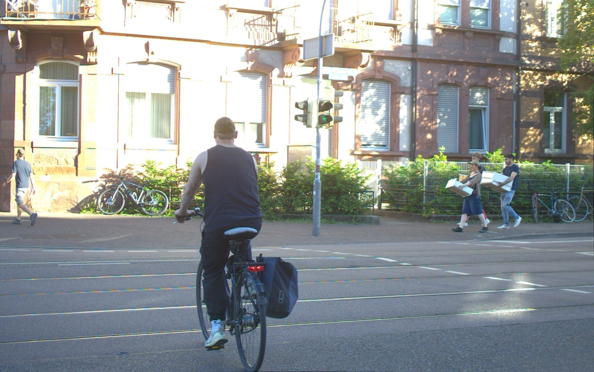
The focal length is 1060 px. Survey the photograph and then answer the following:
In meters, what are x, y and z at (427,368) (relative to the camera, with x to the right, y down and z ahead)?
(0.96, 1.34, 7.70)

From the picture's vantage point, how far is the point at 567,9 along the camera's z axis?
33.9 meters

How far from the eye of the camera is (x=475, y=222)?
23.9m

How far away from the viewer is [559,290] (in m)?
13.2

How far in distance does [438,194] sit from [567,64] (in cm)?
957

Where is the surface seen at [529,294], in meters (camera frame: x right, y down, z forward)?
(2.77, 1.33, 12.55)

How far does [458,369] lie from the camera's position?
7736 mm

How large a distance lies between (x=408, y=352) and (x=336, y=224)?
1682cm

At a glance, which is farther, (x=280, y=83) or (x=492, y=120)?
(x=492, y=120)

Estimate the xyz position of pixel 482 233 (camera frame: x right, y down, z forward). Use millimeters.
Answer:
(4228, 1140, 23964)

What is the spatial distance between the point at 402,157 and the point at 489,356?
22742mm

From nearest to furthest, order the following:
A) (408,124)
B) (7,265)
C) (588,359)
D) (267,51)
(588,359) → (7,265) → (267,51) → (408,124)

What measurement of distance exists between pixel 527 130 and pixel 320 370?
1044 inches

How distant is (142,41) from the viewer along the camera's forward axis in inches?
1051

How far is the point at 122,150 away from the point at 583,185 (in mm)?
12107

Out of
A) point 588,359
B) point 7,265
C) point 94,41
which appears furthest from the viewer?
point 94,41

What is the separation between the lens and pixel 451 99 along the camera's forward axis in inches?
1246

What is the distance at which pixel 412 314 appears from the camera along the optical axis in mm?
10604

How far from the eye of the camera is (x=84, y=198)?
26204 millimetres

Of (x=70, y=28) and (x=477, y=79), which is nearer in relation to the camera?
(x=70, y=28)

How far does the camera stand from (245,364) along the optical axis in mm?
7674

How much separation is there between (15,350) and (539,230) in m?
18.5

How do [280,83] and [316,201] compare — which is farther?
[280,83]
